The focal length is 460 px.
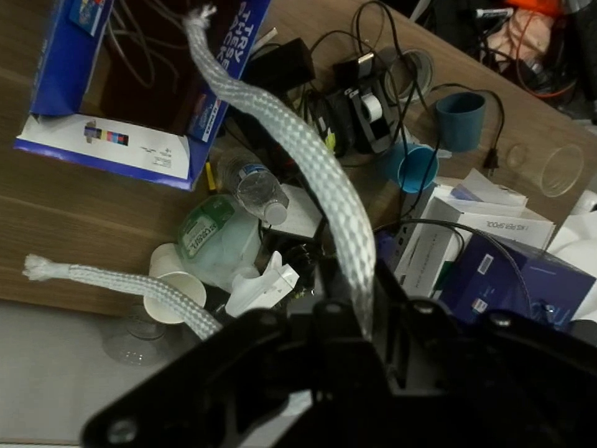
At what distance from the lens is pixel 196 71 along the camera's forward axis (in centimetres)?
58.6

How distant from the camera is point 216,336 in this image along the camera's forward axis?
0.364ft

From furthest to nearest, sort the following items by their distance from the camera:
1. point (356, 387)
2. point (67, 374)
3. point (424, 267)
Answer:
point (424, 267) > point (67, 374) > point (356, 387)

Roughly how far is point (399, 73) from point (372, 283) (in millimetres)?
624

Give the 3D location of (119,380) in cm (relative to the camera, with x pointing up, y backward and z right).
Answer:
(-22.7, -64.4, -26.0)

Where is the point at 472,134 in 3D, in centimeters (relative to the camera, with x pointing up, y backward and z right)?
(15.3, -79.8, 29.5)

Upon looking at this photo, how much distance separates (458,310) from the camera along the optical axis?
0.773m

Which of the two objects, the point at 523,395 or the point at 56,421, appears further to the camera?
the point at 56,421

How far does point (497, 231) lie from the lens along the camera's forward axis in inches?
31.42

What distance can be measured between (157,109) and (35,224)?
0.238m

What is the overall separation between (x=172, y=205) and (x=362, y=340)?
0.627m

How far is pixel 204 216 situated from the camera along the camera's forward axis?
66.6 cm

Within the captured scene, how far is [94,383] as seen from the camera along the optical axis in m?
0.615

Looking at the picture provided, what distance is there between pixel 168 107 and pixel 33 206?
0.763ft

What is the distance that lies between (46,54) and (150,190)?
32.3 centimetres

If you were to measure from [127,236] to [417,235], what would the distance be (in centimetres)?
49.0

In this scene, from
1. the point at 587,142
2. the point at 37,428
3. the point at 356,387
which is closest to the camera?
the point at 356,387

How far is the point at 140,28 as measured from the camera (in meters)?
0.573

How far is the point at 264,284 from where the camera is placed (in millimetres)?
559

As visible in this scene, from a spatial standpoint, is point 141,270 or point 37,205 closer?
point 37,205

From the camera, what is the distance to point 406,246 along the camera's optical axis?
829 millimetres

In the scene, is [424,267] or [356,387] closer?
[356,387]

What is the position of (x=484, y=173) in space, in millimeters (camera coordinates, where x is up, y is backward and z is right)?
(100, -923, 363)
